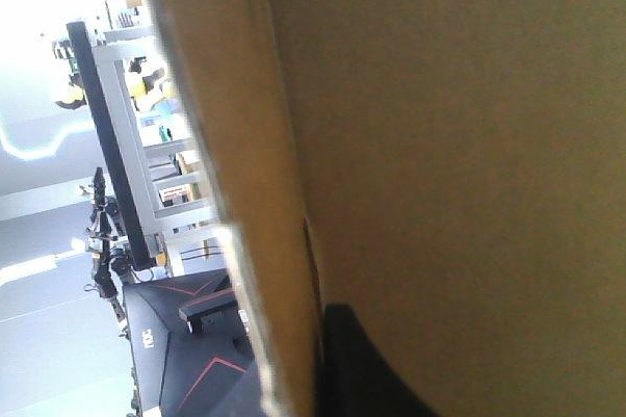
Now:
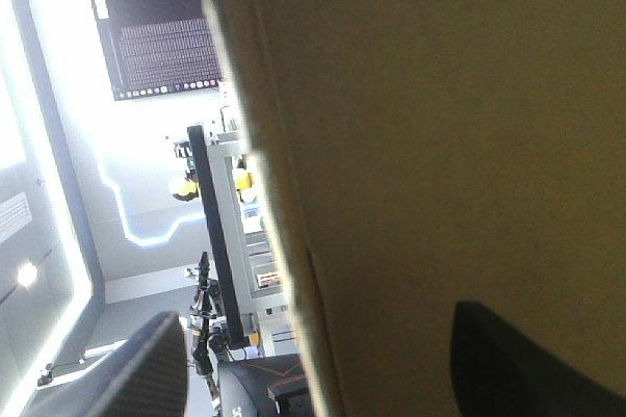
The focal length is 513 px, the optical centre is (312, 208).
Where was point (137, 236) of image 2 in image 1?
[17, 148]
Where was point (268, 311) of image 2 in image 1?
[175, 230]
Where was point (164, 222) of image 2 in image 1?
[48, 132]
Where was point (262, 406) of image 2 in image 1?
[173, 326]
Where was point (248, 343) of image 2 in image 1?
[154, 264]
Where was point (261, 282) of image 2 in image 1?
[164, 197]
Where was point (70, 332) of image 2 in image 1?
out of view
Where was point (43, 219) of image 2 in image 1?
out of view
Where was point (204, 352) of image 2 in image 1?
[106, 274]
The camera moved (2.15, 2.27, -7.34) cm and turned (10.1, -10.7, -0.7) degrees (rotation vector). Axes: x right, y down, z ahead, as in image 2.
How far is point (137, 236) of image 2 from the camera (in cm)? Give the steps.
In image 1: (17, 148)
Lens distortion: small
Corrected for the turn = (17, 148) rotated by (-10.1, 10.7, 0.7) degrees = (135, 237)
Disparity in x = 135 - 137 = -2 px, too small to triangulate
Depth by eye ≈ 451.9 cm
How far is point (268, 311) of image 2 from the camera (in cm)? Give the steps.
In image 1: (175, 230)
Lens distortion: small
Corrected for the turn = (175, 230) rotated by (-10.1, 10.7, 0.7) degrees = (271, 319)
Disparity in y = 319 - 311 = 8 px, too small to triangulate
Depth by eye ≈ 253.3 cm
